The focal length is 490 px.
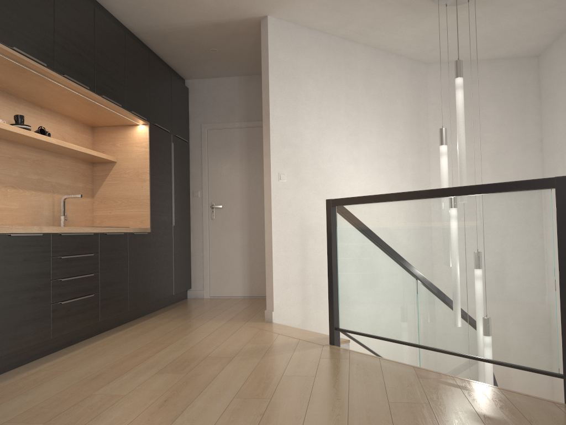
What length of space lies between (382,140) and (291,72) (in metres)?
1.32

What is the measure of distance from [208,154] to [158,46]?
1460 mm

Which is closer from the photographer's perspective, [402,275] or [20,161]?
[402,275]

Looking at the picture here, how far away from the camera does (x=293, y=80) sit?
4.49 metres

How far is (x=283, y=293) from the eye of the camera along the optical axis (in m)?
4.31

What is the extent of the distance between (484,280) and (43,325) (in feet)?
8.72

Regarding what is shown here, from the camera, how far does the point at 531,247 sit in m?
2.30

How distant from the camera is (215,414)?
212cm

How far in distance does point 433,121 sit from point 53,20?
13.3 feet

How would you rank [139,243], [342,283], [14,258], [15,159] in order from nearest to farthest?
[14,258] → [342,283] → [15,159] → [139,243]

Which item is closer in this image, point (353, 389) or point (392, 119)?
point (353, 389)

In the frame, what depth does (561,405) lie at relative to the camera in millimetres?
2133

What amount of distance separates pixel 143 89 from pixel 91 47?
3.17 ft

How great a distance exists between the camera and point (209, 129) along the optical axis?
238 inches

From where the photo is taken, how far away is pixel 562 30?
15.8 feet

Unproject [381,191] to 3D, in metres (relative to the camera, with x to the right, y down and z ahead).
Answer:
(1.03, -0.22, 5.14)

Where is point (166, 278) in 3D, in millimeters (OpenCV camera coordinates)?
(-1238, 700, 5192)

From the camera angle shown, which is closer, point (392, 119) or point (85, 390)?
point (85, 390)

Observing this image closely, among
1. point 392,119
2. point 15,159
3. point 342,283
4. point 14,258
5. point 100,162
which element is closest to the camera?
point 14,258

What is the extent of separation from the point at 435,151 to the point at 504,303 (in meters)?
3.51

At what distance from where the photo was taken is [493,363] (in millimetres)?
2438

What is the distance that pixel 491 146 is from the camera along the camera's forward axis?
5567 millimetres

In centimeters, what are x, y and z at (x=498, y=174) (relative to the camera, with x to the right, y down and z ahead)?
(244, -43, 554)
